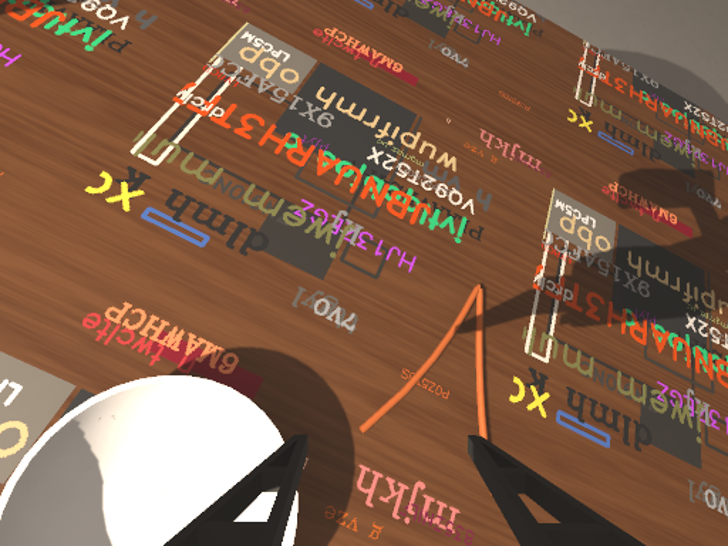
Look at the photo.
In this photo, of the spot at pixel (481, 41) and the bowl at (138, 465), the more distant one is the spot at pixel (481, 41).
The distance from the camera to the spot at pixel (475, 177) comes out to 35.5 centimetres.
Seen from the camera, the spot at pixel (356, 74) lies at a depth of 36.5 centimetres.
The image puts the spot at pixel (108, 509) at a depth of 19.6 centimetres.
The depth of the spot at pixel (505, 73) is 42.6 centimetres.
